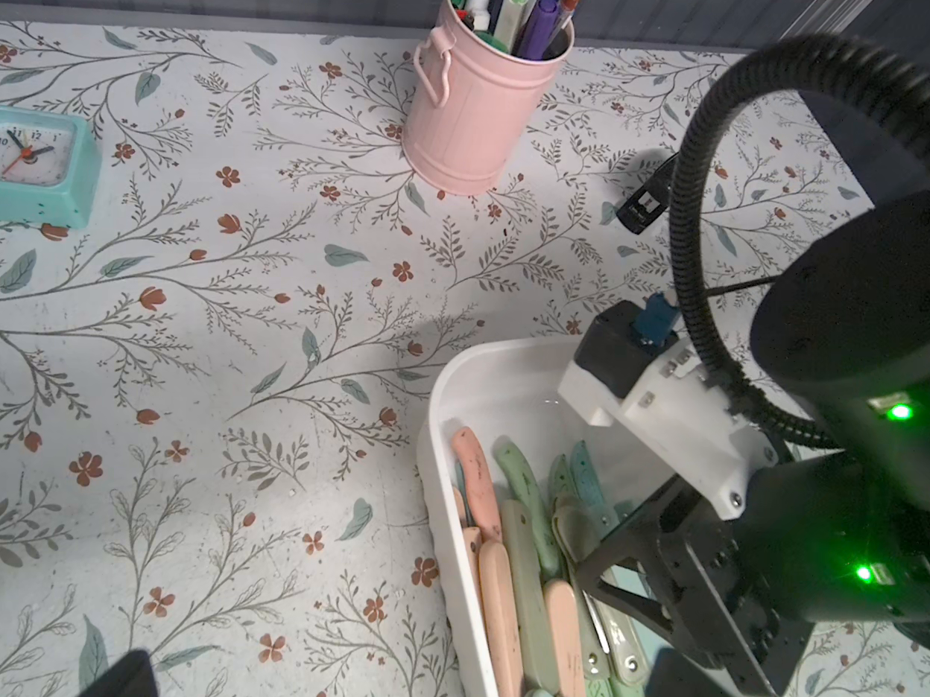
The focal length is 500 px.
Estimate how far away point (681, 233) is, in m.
0.17
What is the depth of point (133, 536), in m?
0.27
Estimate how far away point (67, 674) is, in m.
0.24
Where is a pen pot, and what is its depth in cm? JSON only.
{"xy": [482, 90], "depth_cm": 33.9}
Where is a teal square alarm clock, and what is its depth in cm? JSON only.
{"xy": [30, 168], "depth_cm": 30.0}
